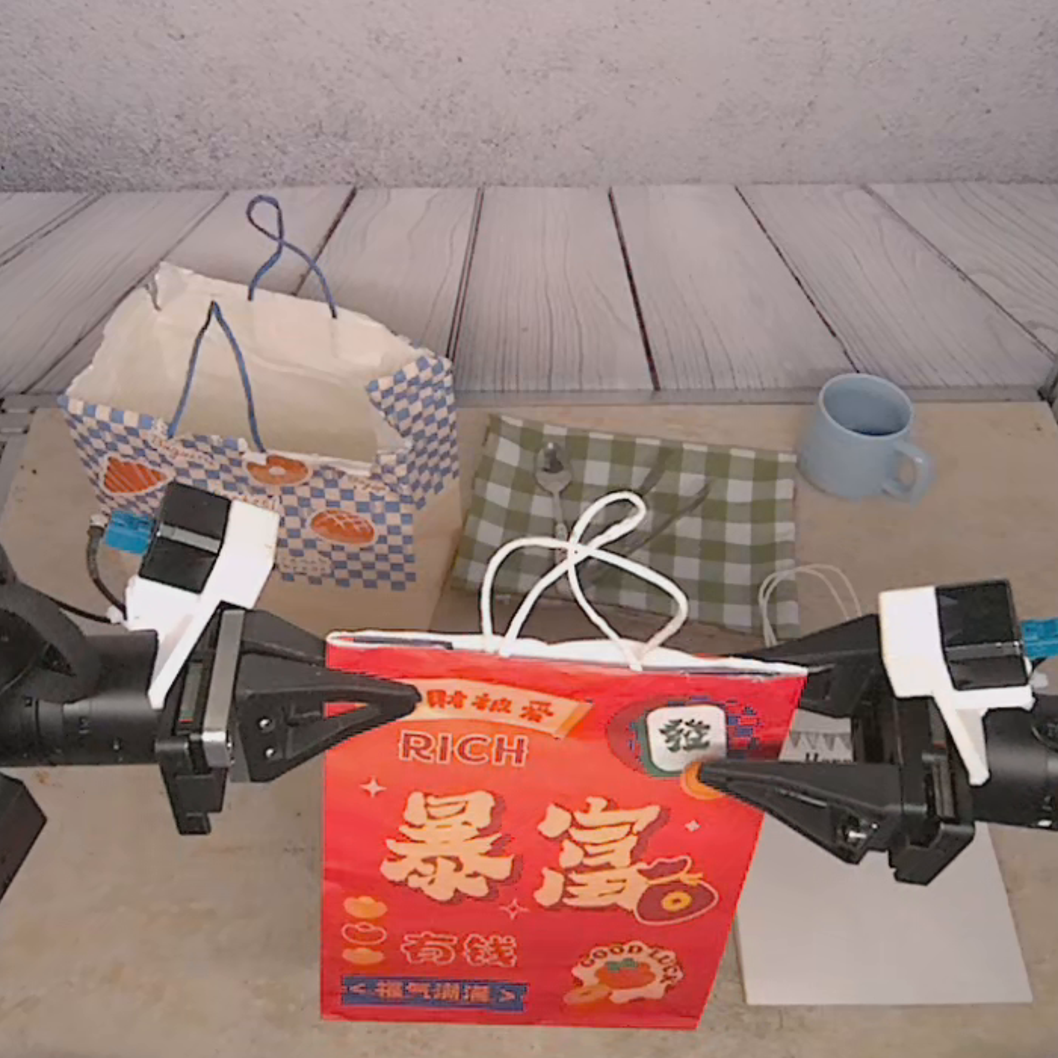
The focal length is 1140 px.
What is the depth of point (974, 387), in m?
1.266
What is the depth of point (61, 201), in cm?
109.0
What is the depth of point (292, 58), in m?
0.991
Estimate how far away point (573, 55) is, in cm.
97.8
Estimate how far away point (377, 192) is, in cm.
108.4
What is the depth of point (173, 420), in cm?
85.0
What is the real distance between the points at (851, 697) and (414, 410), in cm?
49.1
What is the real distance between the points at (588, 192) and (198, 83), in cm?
36.9
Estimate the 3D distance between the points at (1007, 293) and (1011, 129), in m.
0.197
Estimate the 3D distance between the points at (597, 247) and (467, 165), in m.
0.156
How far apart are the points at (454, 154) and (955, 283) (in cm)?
53.4
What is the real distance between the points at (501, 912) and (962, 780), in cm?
23.4
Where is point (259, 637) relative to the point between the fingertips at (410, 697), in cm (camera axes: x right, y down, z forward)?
-6.4, -2.8, -1.3
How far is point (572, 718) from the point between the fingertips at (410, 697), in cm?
7.3
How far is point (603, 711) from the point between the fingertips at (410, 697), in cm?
8.6
